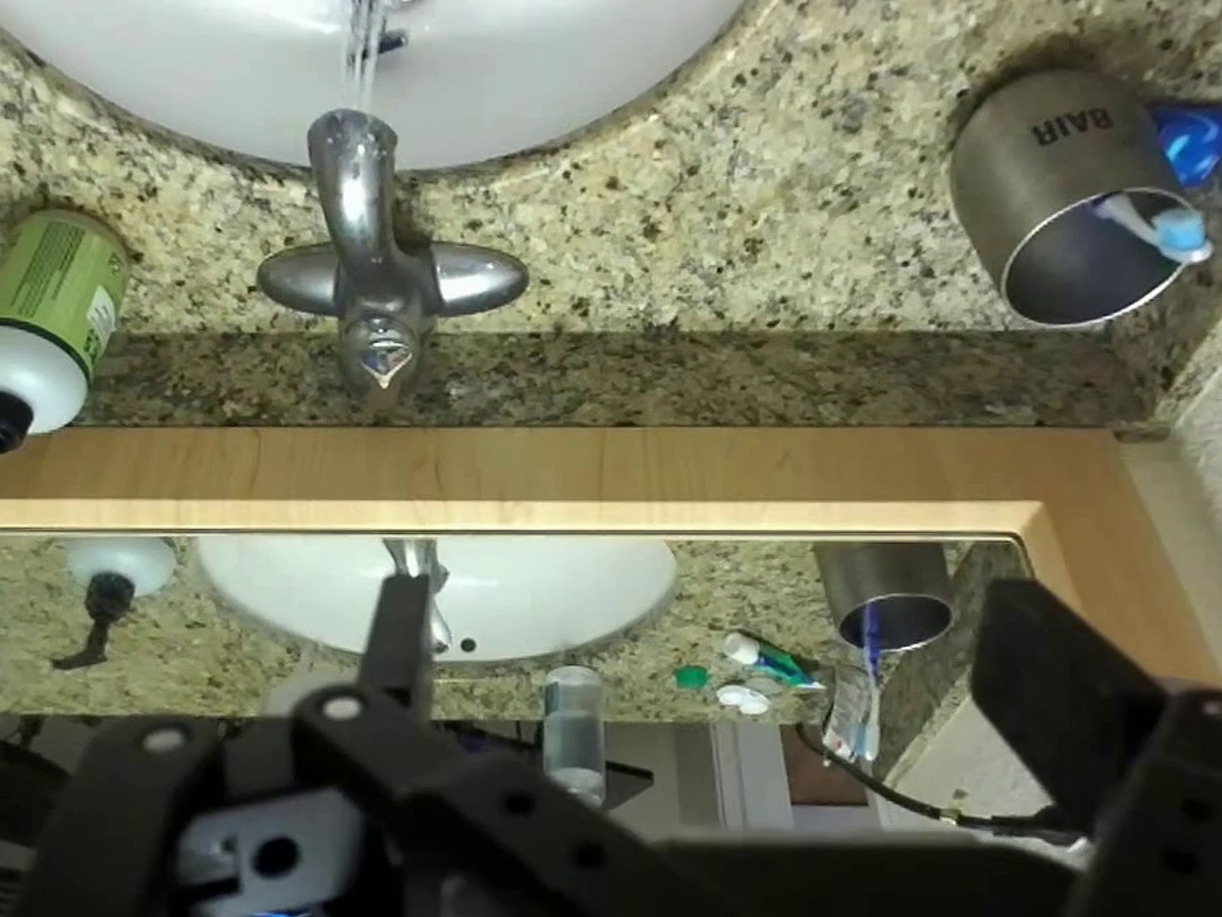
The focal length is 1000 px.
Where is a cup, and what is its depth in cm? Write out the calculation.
Pixel: (1057, 166)
Opposite edges: (1013, 78), (1125, 314)
Apparent size = √((1125 - 1013)² + (314 - 78)²) = 261 px
Physical size ≈ 12.3 cm
Depth = focal length × physical size / apparent size = 1000 × 12.3 / 261 = 47.1 cm
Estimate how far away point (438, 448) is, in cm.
57.7
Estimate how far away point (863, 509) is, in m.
0.543
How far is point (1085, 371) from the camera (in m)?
0.600
